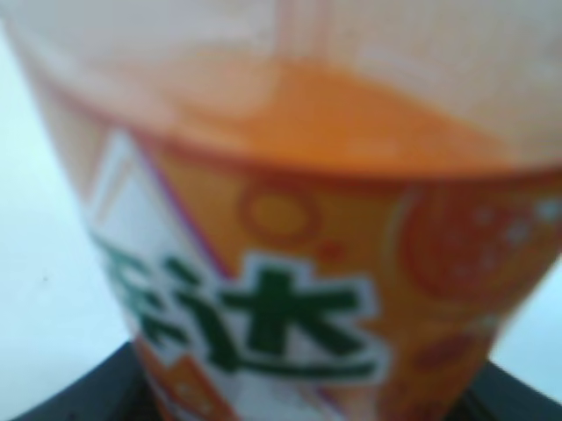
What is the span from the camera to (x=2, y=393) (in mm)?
171

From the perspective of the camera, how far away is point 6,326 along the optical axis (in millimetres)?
192

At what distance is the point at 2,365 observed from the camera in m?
0.179

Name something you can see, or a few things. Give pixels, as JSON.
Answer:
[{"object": "label", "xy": [290, 307]}]

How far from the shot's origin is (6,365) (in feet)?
0.590

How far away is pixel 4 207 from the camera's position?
0.242 metres
